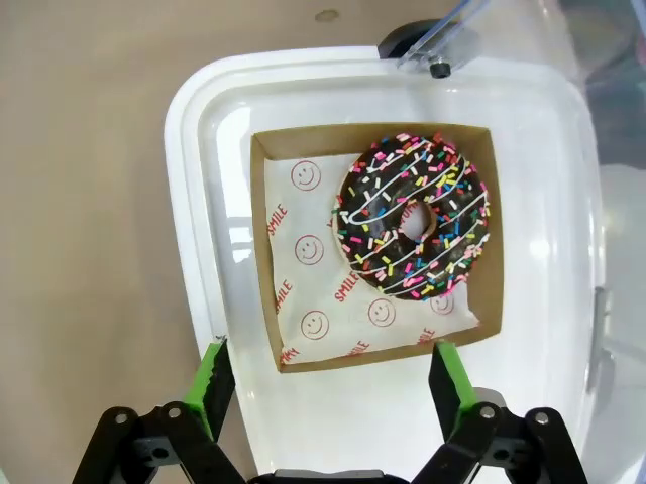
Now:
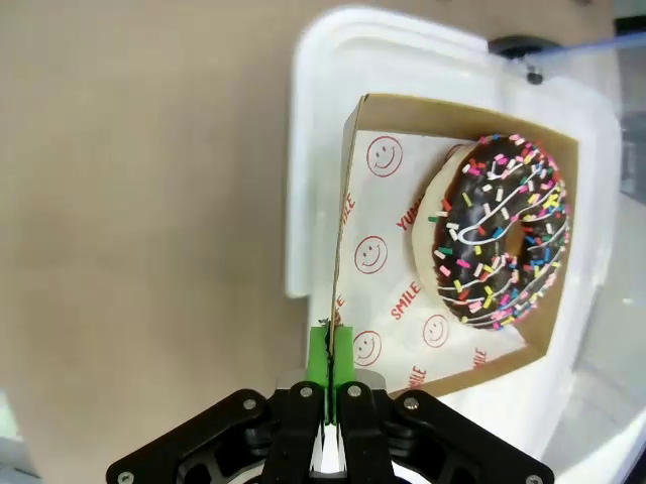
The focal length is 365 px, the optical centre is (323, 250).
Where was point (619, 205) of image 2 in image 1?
[601, 184]
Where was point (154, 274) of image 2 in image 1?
[102, 363]
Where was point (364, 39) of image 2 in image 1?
[234, 90]
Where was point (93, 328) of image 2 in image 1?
[65, 416]
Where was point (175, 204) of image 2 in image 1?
[102, 295]
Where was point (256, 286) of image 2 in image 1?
[194, 363]
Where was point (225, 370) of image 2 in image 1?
hidden
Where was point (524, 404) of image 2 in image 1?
hidden
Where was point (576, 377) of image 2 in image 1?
[594, 388]
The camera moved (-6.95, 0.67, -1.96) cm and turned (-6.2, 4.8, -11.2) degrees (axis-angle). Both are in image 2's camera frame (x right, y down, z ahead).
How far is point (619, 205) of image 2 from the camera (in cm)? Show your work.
In image 1: (601, 184)
Lens distortion: too large to triangulate
Estimated depth ≈ 27.2 cm
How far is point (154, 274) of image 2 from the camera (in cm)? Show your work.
In image 1: (102, 363)
Lens distortion: too large to triangulate
Estimated depth ≈ 22.2 cm
